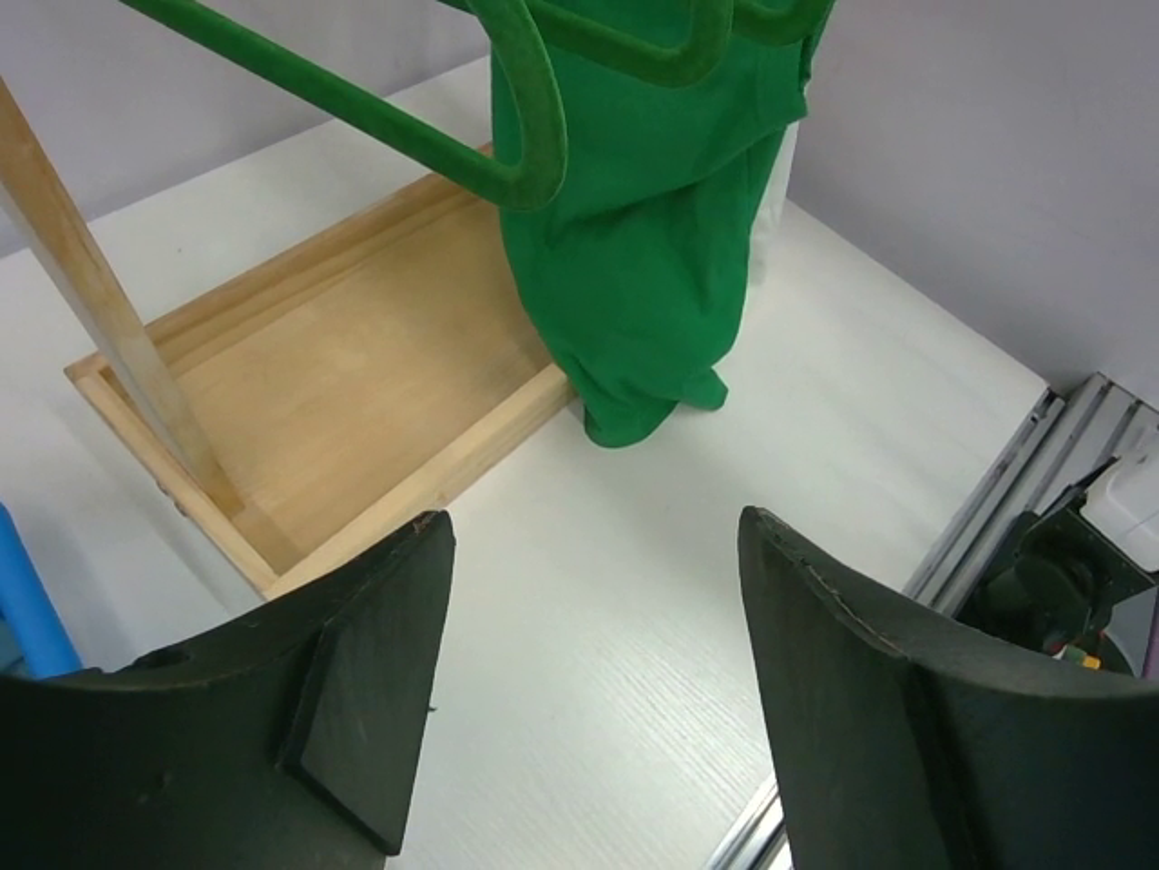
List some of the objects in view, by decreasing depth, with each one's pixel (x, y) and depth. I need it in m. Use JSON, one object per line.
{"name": "wooden rack", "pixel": [348, 385], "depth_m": 0.560}
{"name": "green cloth", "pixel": [632, 278], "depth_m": 0.536}
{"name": "blue plastic object", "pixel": [28, 611], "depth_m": 0.326}
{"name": "green plastic hanger", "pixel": [703, 37], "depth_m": 0.214}
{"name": "green plastic hanger", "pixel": [517, 42], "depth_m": 0.153}

